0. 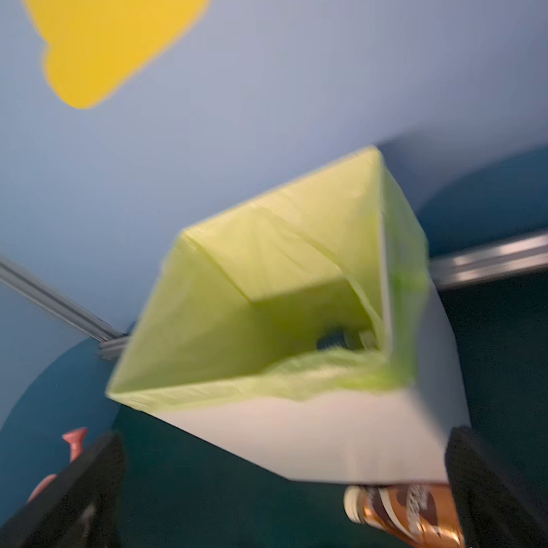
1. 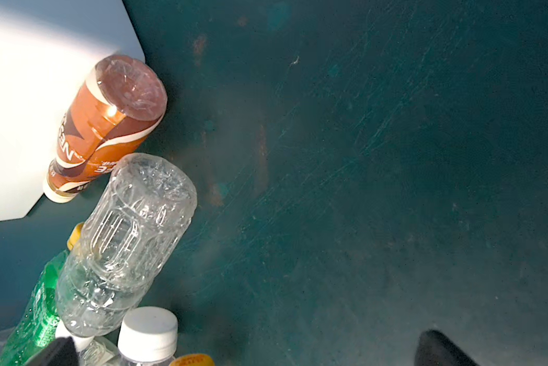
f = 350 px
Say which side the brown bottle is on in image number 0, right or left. right
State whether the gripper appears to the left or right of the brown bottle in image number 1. right
